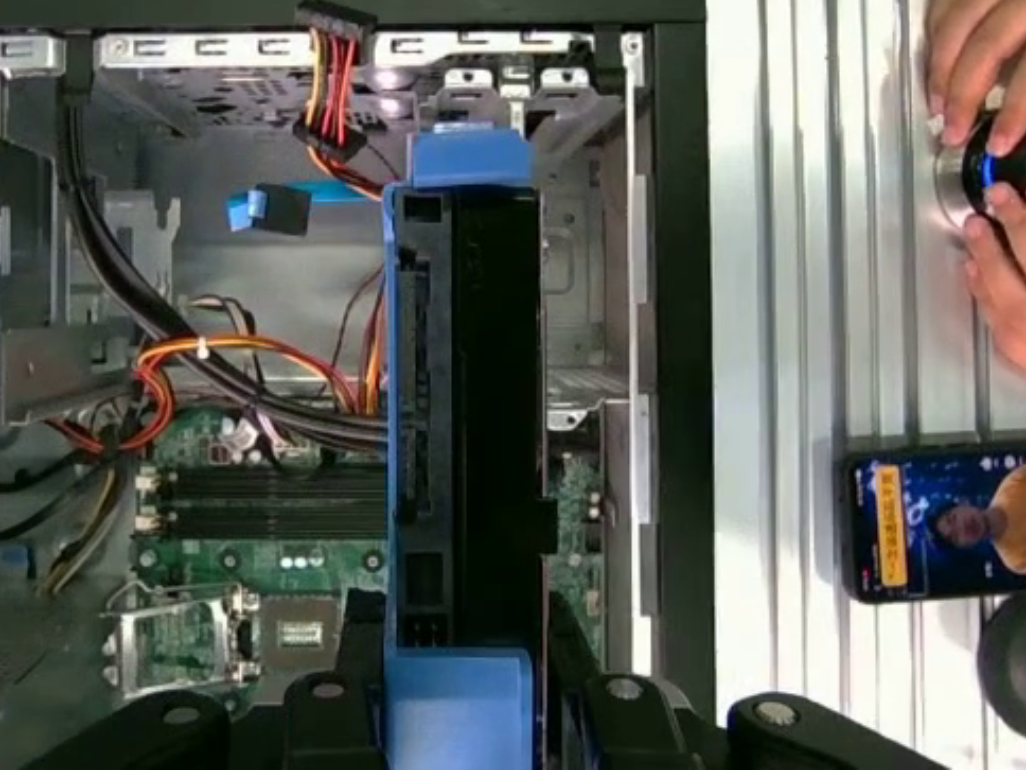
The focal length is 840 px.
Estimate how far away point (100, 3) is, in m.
0.289
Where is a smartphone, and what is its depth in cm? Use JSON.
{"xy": [971, 520], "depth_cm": 44.2}
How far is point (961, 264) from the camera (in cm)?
46.0
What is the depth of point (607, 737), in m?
0.098
